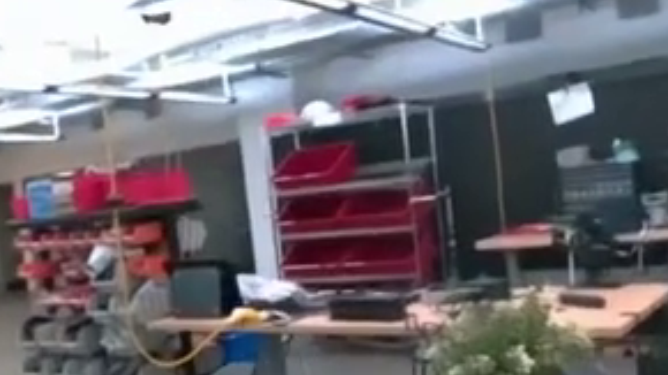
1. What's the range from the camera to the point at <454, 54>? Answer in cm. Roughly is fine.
around 539 cm
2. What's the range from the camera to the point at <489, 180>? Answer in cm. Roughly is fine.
around 511 cm
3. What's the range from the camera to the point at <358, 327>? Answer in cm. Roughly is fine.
around 240 cm
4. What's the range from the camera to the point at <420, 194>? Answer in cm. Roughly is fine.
around 512 cm
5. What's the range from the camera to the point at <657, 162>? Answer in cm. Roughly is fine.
around 450 cm
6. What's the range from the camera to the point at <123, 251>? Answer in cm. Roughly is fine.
around 315 cm
